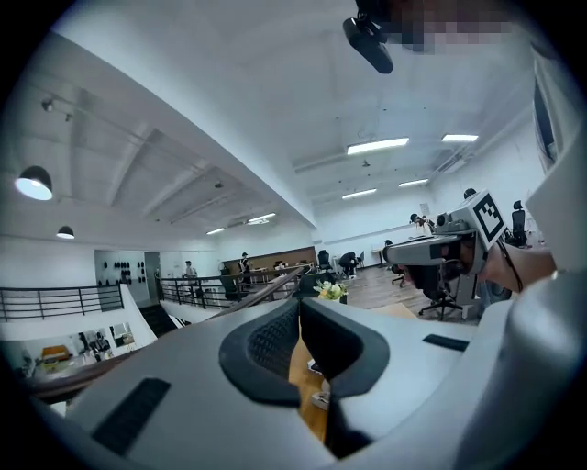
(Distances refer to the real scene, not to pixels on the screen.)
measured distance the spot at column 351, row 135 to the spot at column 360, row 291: 3.84 m
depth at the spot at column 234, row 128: 1.09 m
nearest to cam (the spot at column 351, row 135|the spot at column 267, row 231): the spot at column 351, row 135
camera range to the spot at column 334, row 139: 2.82 m
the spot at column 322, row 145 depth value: 2.99 m
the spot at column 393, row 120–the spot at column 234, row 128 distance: 3.36 m
